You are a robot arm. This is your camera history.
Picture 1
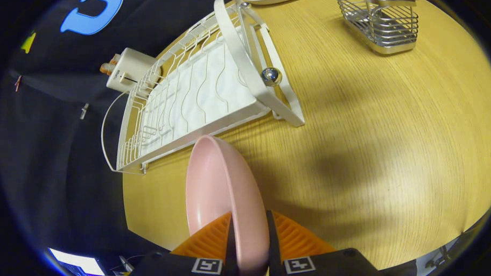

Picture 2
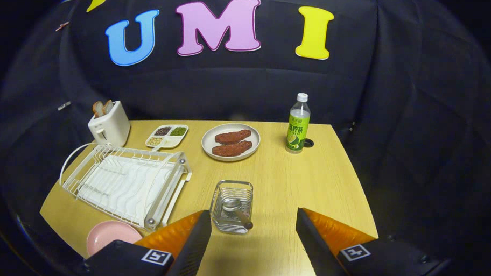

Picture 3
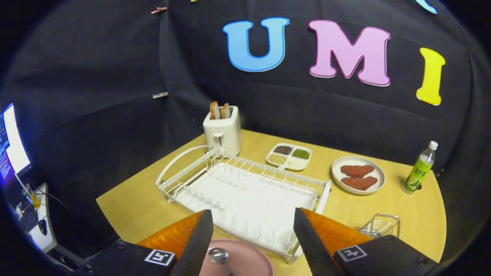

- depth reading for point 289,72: 69.4 cm.
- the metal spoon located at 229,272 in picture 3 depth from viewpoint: 24.1 cm.
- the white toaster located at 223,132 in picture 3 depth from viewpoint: 59.4 cm.
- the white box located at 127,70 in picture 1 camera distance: 38.5 cm.
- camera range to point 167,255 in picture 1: 6.2 cm.
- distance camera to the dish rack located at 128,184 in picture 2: 42.5 cm.
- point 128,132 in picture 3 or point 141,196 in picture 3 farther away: Point 128,132 in picture 3.
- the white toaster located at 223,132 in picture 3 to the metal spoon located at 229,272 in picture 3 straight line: 47.8 cm.
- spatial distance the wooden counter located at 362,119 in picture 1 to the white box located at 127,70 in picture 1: 54.9 cm.
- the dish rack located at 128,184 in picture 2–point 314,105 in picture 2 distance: 83.2 cm.
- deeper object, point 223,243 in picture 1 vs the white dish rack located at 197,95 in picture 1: The white dish rack located at 197,95 in picture 1.
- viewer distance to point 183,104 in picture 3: 100.1 cm.
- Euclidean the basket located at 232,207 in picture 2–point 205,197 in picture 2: 9.6 cm.
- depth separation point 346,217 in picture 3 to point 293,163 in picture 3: 22.7 cm.
